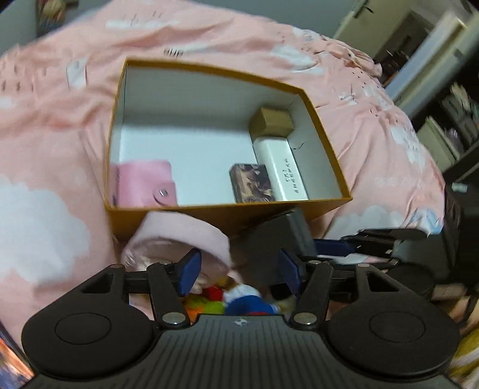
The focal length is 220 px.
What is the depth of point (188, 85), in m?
0.300
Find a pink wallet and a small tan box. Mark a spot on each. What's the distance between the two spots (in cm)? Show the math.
Pink wallet: at (145, 182), depth ≈ 26.6 cm
Small tan box: at (268, 122), depth ≈ 36.1 cm
Difference in the image plane ≈ 20.1 cm
Depth difference = 36.1 - 26.6 = 9.5 cm
Total distance = √(difference in the image plane² + depth difference²) = √(20.1² + 9.5²) = 22.2 cm
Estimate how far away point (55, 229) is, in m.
0.147
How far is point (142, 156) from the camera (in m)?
0.303
